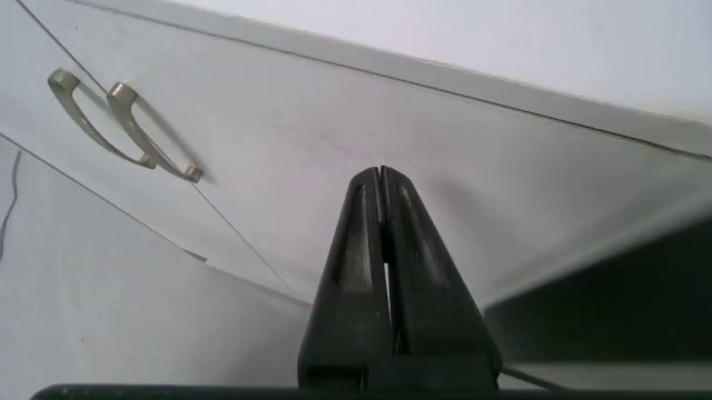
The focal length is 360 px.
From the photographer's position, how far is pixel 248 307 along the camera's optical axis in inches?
36.33

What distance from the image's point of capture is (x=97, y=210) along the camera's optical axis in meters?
1.058

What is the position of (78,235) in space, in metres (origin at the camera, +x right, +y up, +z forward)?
(-0.779, -0.106, 1.029)

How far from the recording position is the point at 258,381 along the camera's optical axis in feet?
2.827

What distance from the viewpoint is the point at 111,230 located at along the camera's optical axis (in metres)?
1.029

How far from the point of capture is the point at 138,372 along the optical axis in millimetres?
879

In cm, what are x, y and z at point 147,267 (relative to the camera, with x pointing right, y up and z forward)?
(-55.5, -18.8, 98.1)

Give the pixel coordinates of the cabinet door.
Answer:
[356, 117]

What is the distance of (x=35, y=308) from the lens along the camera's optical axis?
37.45 inches

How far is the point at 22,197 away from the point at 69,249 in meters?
0.260

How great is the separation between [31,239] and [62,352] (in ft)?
1.160

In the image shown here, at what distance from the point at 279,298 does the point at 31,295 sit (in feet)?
2.196

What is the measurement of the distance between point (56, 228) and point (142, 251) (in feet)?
0.934

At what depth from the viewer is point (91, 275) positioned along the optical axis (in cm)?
98.0

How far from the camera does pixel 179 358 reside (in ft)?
2.913
